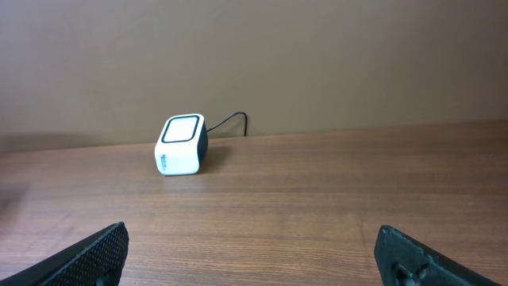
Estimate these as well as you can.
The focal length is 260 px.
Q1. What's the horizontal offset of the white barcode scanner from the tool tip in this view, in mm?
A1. 137 to the left

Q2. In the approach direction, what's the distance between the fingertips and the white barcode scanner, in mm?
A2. 384

